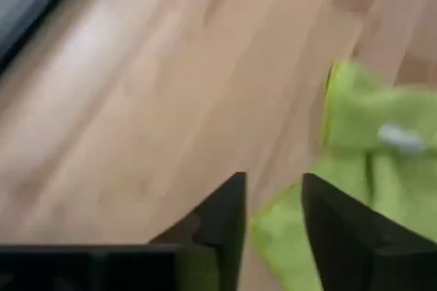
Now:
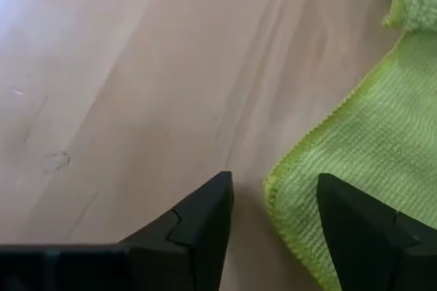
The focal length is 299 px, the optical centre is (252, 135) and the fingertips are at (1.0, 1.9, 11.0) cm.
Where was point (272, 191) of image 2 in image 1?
[253, 227]
